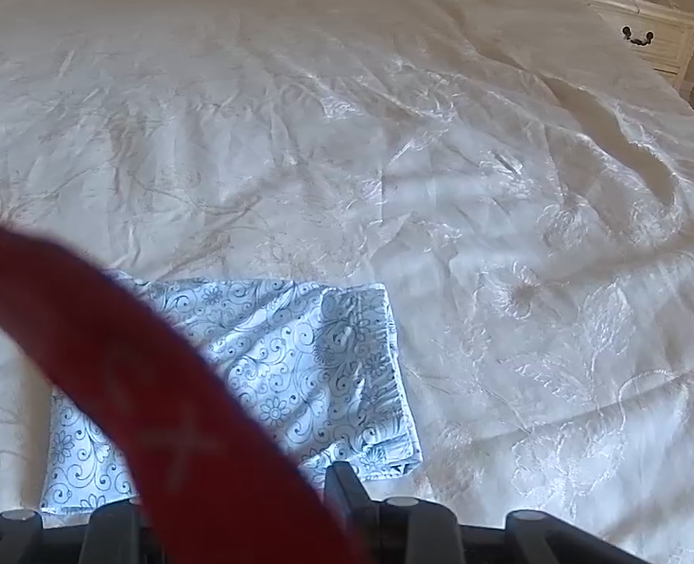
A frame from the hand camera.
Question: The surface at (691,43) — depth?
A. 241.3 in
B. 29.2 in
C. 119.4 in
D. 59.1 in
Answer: D

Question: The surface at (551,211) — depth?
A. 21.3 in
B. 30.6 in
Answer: A

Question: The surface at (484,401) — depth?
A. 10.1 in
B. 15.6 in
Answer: B

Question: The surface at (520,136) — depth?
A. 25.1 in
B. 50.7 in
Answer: A

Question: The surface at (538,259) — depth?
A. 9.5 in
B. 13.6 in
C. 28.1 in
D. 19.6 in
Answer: D

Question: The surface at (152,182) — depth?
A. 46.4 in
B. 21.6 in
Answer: B

